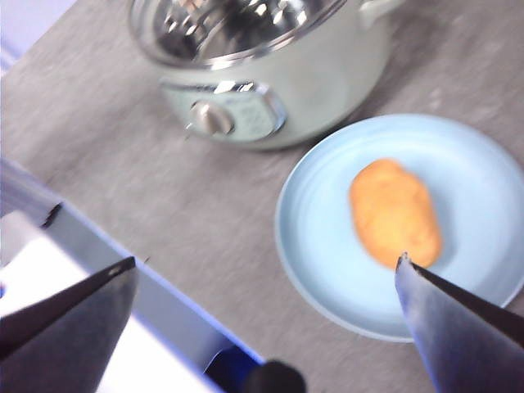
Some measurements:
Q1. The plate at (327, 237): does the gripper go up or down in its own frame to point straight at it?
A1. down

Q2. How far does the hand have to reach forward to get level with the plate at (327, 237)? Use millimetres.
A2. about 182 mm

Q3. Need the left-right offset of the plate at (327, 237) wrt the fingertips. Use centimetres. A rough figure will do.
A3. 5 cm to the right

